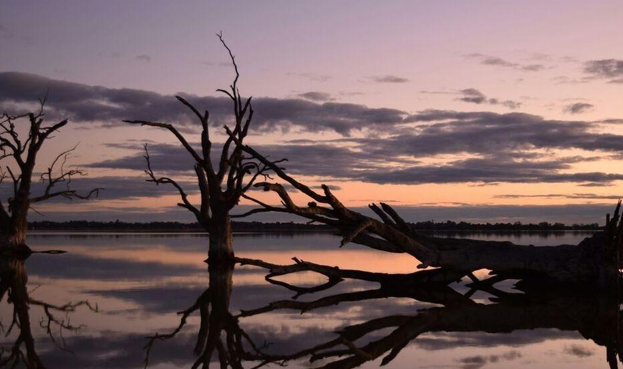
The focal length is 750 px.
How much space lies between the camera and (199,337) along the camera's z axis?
1048cm

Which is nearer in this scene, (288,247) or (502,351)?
(502,351)

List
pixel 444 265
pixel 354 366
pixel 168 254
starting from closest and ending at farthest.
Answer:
pixel 354 366 → pixel 444 265 → pixel 168 254

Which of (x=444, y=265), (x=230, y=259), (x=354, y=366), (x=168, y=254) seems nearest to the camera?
(x=354, y=366)

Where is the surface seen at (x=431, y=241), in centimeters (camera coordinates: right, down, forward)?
(291, 138, 1815)

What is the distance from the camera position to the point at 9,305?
46.9 ft

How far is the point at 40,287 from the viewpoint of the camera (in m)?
17.9

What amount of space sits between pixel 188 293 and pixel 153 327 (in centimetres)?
481

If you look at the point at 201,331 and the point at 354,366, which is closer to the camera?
the point at 354,366

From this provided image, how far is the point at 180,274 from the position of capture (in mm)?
21732

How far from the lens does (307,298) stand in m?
15.7

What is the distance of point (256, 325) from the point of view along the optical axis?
37.8 ft

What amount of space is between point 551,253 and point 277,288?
652 cm

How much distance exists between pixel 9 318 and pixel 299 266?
677 centimetres

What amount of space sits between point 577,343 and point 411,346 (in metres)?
2.30

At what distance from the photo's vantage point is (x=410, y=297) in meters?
16.2

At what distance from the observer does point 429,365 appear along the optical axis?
8.52m

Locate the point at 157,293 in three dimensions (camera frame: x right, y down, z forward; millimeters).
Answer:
(-3332, 2356, 16474)

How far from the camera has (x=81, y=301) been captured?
14.9 metres

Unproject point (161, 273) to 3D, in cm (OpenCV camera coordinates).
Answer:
(-437, 260, 2224)

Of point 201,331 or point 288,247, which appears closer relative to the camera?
point 201,331

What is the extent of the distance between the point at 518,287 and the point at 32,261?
1870 cm

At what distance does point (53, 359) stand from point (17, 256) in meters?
24.3
